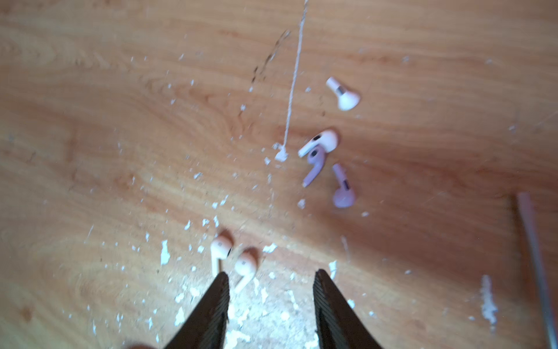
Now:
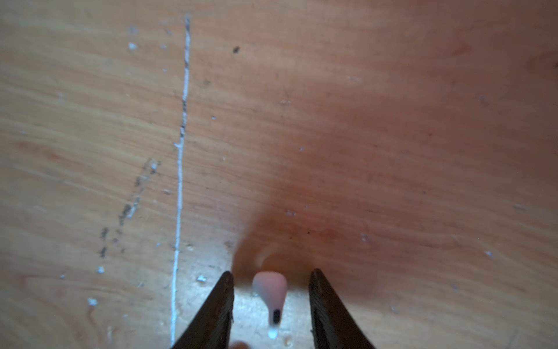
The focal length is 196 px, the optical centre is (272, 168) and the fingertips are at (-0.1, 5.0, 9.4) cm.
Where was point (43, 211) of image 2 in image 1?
[225, 61]
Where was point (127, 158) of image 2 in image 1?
[273, 31]
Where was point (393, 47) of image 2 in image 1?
out of view
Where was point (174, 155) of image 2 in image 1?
[298, 29]
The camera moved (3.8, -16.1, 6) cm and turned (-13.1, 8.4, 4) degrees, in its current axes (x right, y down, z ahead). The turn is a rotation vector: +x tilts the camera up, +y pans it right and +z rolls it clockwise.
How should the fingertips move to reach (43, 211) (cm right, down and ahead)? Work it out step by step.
Same point in image 1: (225, 61)
Lens distortion: small, but non-square pixels can throw off triangulation
Estimated depth ≈ 10.3 cm
Right of the camera ≈ -12.1 cm
Down from the camera ≈ 2.1 cm
Offset = (right, down, depth) - fingertips = (-12.1, 2.1, 10.3) - (-0.1, 5.0, 9.4) = (-12.0, -2.9, 0.9) cm
Between the fingers? no
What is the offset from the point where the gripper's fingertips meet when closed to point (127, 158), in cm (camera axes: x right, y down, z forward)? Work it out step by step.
Same point in image 1: (273, 31)
Lens distortion: small, but non-square pixels can throw off triangulation
Estimated depth ≈ 9.8 cm
Right of the camera = (x - centre x) * depth / focal length = (127 - 272) * 9.8 / 196 = -7.2 cm
Down from the camera = (y - centre y) * depth / focal length = (158 - 168) * 9.8 / 196 = -0.5 cm
Offset = (right, down, depth) - fingertips = (-7.2, -0.5, 9.8) - (-0.1, 5.0, 9.4) = (-7.1, -5.5, 0.4) cm
Between the fingers? no
